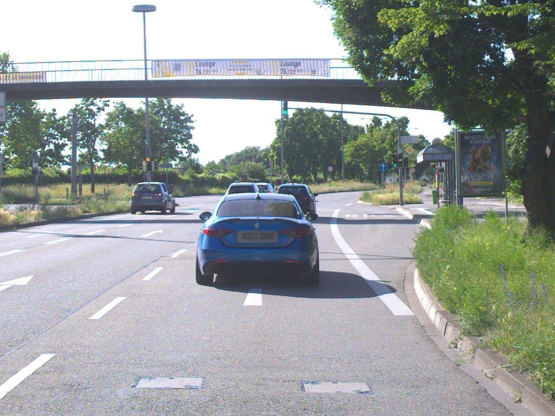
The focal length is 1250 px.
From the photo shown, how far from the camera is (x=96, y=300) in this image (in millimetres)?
17021

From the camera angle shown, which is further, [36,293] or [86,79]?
[86,79]

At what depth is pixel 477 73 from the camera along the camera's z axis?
23.0 metres

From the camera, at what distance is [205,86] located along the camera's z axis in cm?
5583

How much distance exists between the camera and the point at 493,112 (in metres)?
25.1

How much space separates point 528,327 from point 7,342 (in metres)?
5.12

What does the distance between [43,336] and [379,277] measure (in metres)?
9.36

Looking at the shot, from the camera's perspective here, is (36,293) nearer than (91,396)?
No

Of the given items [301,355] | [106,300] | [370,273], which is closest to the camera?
[301,355]

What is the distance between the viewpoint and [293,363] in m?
11.3

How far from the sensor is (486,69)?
74.5ft

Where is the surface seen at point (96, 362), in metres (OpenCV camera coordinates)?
(-1.60, 1.36, 11.05)

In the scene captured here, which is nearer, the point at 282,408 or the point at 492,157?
the point at 282,408

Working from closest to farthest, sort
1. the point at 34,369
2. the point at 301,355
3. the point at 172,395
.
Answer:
1. the point at 172,395
2. the point at 34,369
3. the point at 301,355

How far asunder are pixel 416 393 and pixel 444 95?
14.0 metres

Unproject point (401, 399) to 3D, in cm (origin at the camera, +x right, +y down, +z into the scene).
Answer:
(92, 141, 930)

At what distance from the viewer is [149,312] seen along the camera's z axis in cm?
1549

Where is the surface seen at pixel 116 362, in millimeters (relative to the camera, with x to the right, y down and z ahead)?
(-1428, 1359, 11052)

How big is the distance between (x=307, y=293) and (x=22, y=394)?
30.7 feet

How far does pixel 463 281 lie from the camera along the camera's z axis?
1589 centimetres

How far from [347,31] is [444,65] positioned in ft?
13.5

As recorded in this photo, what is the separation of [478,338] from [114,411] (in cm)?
430

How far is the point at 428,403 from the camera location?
9209 mm
